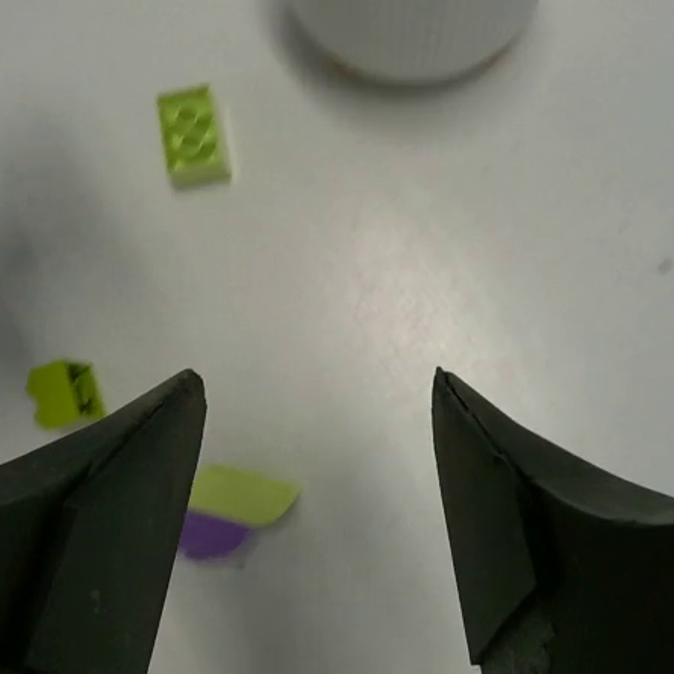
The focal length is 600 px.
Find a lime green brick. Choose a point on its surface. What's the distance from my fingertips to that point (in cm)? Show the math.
Where the fingertips would meet: at (317, 385), depth ~ 14.9 cm
Lime green brick: at (196, 152), depth ~ 32.1 cm
Ahead = object depth - fingertip depth = 32.1 - 14.9 = 17.2 cm
Right of the fingertips ~ -7.3 cm
Down from the fingertips ~ -10.7 cm
Straight-line distance = sqrt(ahead**2 + right**2 + down**2) = sqrt(17.2**2 + (-7.3)**2 + (-10.7)**2) = 21.5 cm
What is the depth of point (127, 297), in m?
0.329
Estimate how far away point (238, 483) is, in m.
0.277
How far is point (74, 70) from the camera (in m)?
0.357
